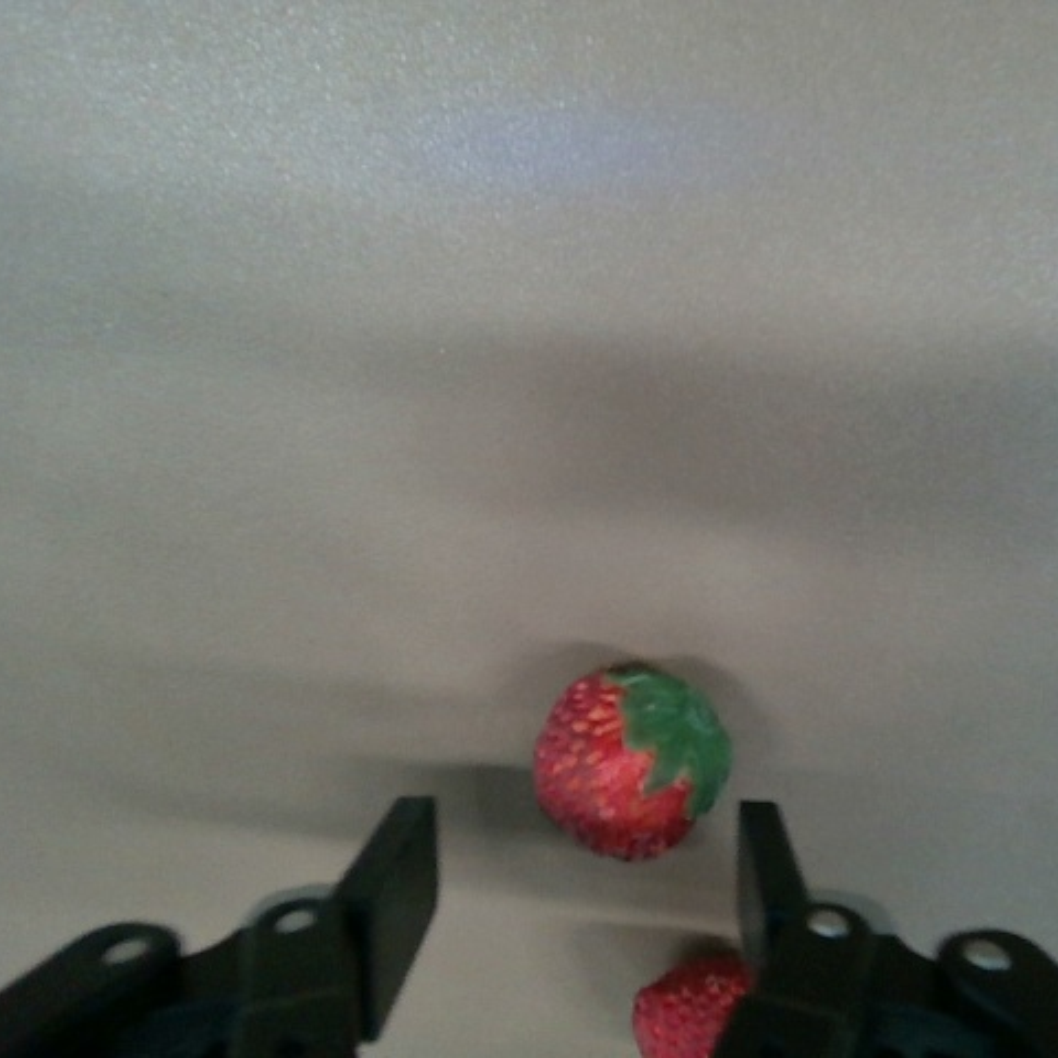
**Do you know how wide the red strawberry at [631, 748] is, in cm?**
Approximately 3.1 cm.

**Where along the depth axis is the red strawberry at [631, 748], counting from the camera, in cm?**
Approximately 14.3 cm.

